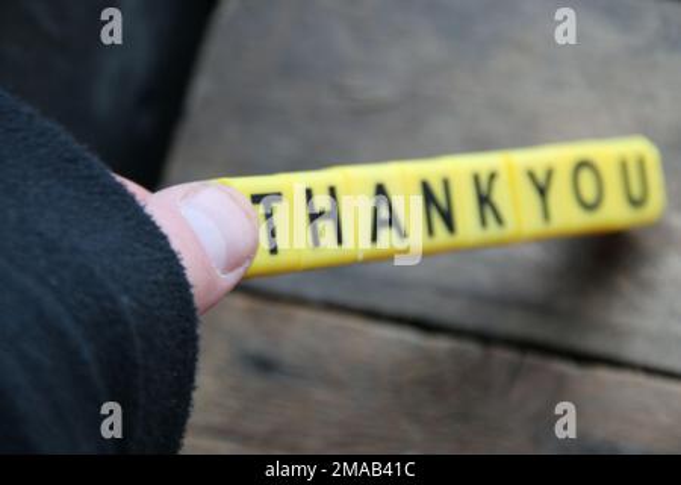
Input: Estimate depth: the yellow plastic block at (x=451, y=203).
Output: 266mm
